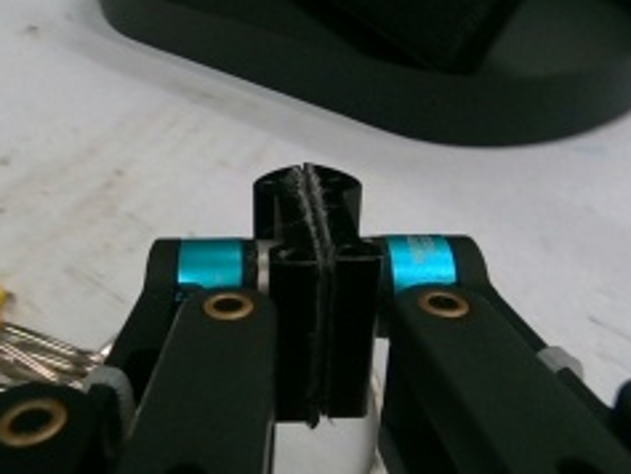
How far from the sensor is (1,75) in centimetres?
27.8

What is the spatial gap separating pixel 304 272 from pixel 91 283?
0.409ft

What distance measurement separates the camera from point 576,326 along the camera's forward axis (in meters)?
0.167

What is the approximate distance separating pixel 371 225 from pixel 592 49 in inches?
5.17

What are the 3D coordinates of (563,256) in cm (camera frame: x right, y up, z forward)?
(7.4, -0.6, 18.2)

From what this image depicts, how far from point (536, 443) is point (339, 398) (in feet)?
0.136

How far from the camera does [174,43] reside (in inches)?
10.53

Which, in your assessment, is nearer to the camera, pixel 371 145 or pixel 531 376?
pixel 531 376

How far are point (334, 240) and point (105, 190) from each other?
0.503 feet

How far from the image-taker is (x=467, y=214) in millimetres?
196

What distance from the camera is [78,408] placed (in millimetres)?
57

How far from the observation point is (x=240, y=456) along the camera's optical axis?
0.173 ft

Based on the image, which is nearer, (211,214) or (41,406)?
(41,406)

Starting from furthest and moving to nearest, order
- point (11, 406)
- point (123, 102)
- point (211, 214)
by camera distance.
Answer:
point (123, 102)
point (211, 214)
point (11, 406)

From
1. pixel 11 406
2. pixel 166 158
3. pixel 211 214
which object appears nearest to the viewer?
pixel 11 406

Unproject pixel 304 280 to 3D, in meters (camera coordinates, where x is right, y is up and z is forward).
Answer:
(-0.002, -0.007, 0.086)

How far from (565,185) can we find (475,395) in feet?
0.518

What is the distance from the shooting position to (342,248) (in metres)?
0.087

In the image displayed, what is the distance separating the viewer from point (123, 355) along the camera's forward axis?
74mm

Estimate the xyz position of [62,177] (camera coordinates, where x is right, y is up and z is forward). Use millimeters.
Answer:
(-102, 24, 223)

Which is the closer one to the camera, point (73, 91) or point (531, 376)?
point (531, 376)

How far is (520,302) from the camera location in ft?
0.567

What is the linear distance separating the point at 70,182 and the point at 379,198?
12.0cm
